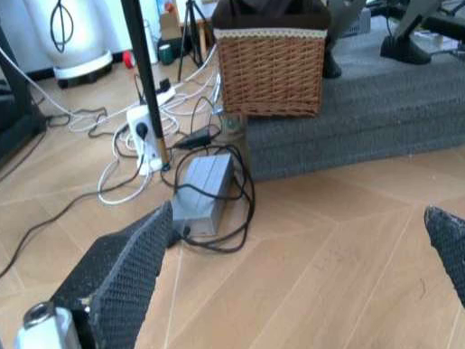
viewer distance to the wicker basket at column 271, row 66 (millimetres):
820
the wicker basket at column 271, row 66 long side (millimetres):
286
